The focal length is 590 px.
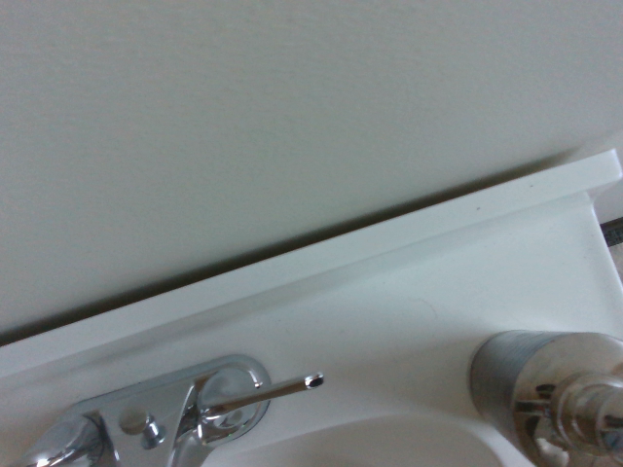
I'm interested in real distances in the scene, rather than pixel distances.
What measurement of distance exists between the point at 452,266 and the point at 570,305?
7.4 cm

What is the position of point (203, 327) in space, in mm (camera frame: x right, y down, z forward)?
(-68, 62, 370)

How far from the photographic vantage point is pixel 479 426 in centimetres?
35.7

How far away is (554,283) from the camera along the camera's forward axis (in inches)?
14.30

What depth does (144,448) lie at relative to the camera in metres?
0.336

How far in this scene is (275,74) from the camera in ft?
0.568

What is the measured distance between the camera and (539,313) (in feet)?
1.186

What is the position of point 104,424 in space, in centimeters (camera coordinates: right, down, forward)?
(-12.1, 11.5, 34.8)

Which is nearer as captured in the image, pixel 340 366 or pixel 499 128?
pixel 499 128

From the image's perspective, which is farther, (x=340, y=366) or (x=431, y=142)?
(x=340, y=366)

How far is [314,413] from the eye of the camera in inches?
14.39

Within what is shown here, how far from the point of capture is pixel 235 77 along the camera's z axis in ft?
0.556

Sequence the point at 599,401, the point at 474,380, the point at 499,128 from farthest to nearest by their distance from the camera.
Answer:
1. the point at 474,380
2. the point at 499,128
3. the point at 599,401

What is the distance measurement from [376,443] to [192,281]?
15.0 centimetres

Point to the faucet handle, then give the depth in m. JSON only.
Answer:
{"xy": [255, 393], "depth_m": 0.307}

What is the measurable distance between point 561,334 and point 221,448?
0.223 meters

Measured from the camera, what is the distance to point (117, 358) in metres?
0.370

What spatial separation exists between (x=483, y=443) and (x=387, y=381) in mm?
66
